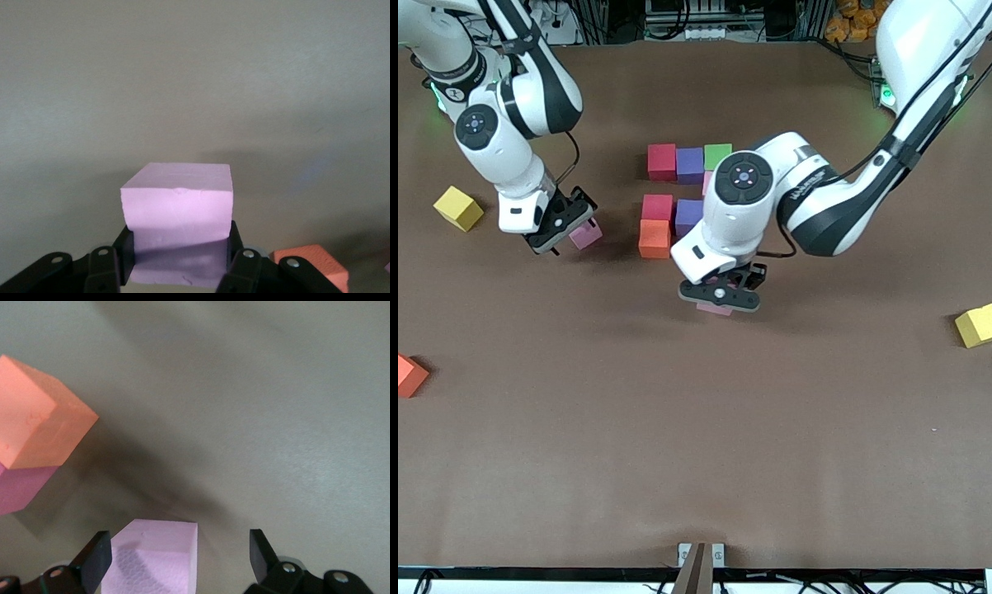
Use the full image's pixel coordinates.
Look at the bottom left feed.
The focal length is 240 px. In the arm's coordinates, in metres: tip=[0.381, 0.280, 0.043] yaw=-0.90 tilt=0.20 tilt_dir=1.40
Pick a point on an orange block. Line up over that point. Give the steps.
Orange block: at (36, 420)
Where the gripper would land: (191, 516)
Error right in the image ≈ -0.102 m
Error up in the image ≈ 0.081 m
Image right, in the arm's axes = (cos(yaw), sin(yaw)) = (cos(-0.90), sin(-0.90)) = (0.622, -0.783)
Image up, in the arm's axes = (-sin(yaw), cos(yaw)) = (0.783, 0.622)
Move = error right × image right + error up × image up = -0.102 × (0.622, -0.783) + 0.081 × (0.783, 0.622) = (0.000, 0.130) m
New position = tip + move = (0.381, 0.280) + (0.000, 0.130) = (0.381, 0.410) m
Distance to move = √(0.000² + 0.130²) = 0.130 m
Lined up before the move (within 0.02 m)? 0.130 ≥ 0.02, so no
